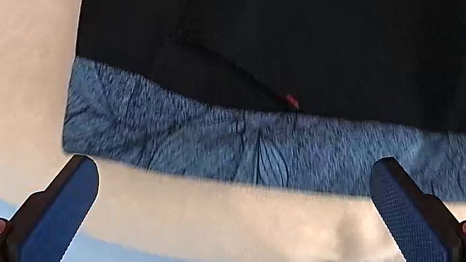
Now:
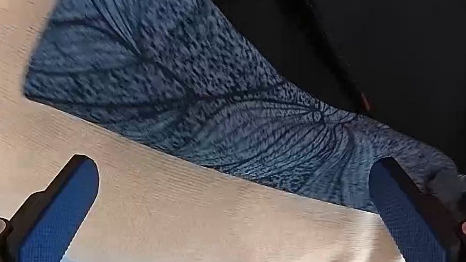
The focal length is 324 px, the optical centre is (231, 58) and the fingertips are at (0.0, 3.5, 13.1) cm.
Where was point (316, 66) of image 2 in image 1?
[241, 85]
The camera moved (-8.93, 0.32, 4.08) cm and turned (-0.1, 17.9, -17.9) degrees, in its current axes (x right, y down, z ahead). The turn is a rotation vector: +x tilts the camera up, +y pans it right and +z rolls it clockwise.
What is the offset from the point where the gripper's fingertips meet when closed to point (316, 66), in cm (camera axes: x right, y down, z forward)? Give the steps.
Same point in image 1: (241, 85)
Lens distortion: small
Without the rotation = (241, 85) rotated by (0.1, -17.9, 17.9) degrees = (130, 71)
Shift in x = 130 - 316 = -186 px
Pixels from centre = 130 - 231 = -101 px
Depth = (focal length * move right - pixels from centre * move ahead) / shift = (324 * (-8.93) - (-101) * 4.08) / (-186) = (-2893.32 - (-412.08)) / (-186) = -2481.24 / (-186) = 13.3 cm
Right of the camera = (x - centre x) * depth / focal length = (316 - 231) * 13.3 / 324 = 3.5 cm
Down from the camera = (y - centre y) * depth / focal length = (66 - 58) * 13.3 / 324 = 0.3 cm
From the fingertips = (right, down, depth) - fingertips = (3.5, 0.3, 13.3) - (0.0, 3.5, 13.1) = (3.5, -3.2, 0.2) cm
Between the fingers? no
